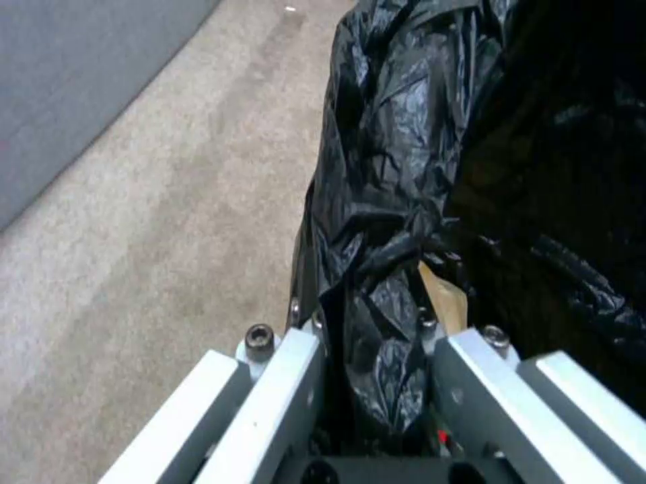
1. Give the depth of the point at x=91, y=260 relative to the camera. [millimeters]
The point at x=91, y=260 sits about 401 millimetres away.
2. Give the depth of the point at x=87, y=259 relative to the camera. [millimeters]
The point at x=87, y=259 sits about 401 millimetres away.
3. Give the depth of the point at x=117, y=122 relative to the camera. [millimeters]
The point at x=117, y=122 sits about 510 millimetres away.
4. Give the depth of the point at x=28, y=369 relative to the camera. [millimeters]
The point at x=28, y=369 sits about 336 millimetres away.
5. Give the depth of the point at x=602, y=250 relative to the camera. [millimeters]
The point at x=602, y=250 sits about 192 millimetres away.
6. Give the depth of the point at x=55, y=133 relative to the camera. [millimeters]
The point at x=55, y=133 sits about 426 millimetres away.
7. From where this photo was taken, how far away is the point at x=31, y=451 in millimeters?
Approximately 305 millimetres.
